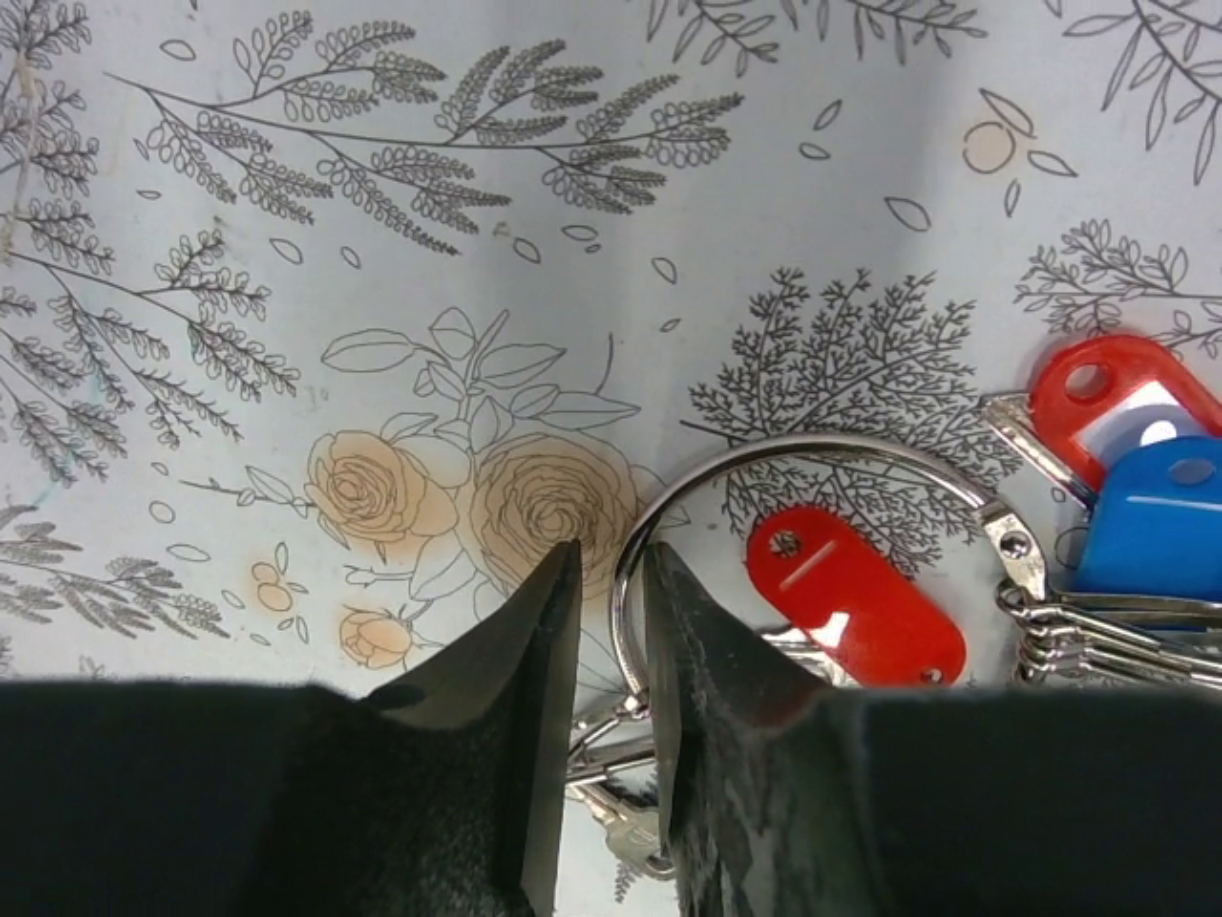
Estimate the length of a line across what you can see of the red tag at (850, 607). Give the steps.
Actual size ~ 2.1 cm
Edge pixels: (817, 644), (890, 566)
Size in the image = sqrt((890 - 817)**2 + (644 - 566)**2) = 107 px
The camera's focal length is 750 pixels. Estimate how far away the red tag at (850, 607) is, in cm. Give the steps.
Distance = focal length * actual size / size in the image = 750 * 2.1 / 107 = 14.7 cm
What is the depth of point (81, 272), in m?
0.152
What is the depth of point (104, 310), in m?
0.154
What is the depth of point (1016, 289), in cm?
11.9
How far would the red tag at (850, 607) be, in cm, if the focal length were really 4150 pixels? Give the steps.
Distance = focal length * actual size / size in the image = 4150 * 2.1 / 107 = 81.4 cm
